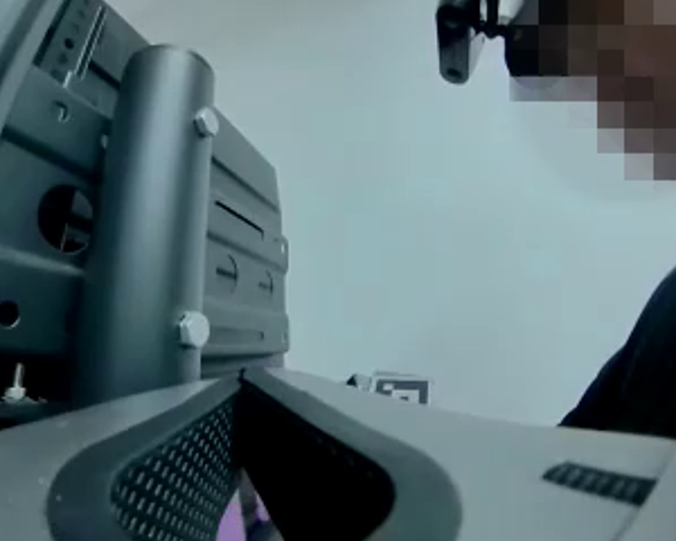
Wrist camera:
Distance to point column 503, row 336 exceeds distance to point column 366, row 447 by how much? No need to be exact. Say it as you would aloud. fifty-nine centimetres
What's the straight distance from point column 19, row 131 over to point column 102, row 357? No need to be exact. Say it as you would aloud. nine centimetres
Is distance camera to point column 102, row 357 smaller than 7 centimetres? Yes or no? no
Distance between point column 503, row 336 and point column 156, row 129 please
No need to be exact. Say it as you would aloud. sixty-nine centimetres
From the camera, how far is point column 156, row 129? No need to be exact. Say it as you would aloud. eleven centimetres
Point column 107, row 321 — depth? No need to be exact. Say it as you would aloud. ten centimetres
